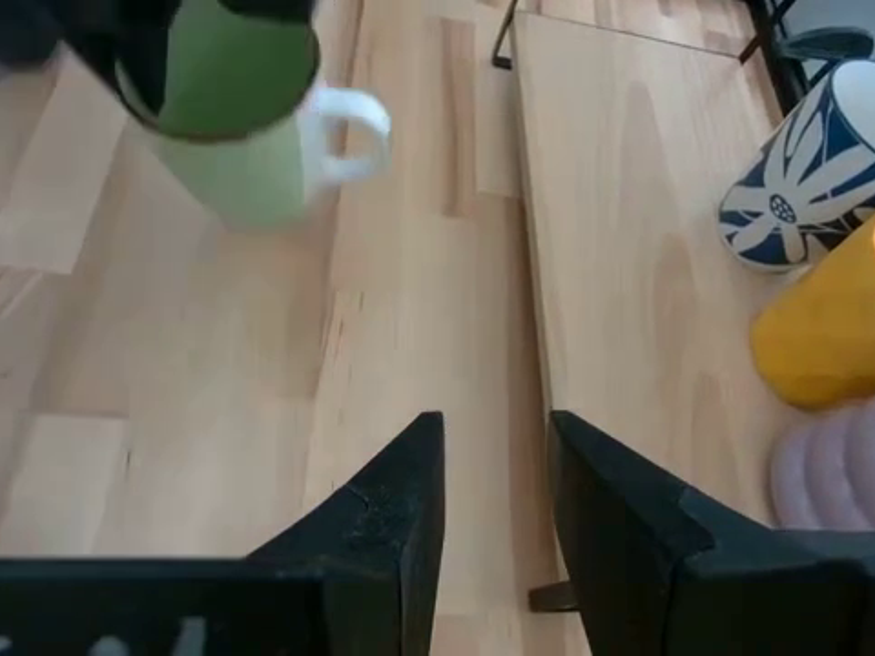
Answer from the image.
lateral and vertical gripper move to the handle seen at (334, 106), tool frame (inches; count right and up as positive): -2.4, 2.2
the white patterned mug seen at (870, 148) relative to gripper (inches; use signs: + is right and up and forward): 7.8, 1.5, 8.2
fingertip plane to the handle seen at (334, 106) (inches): 7.7
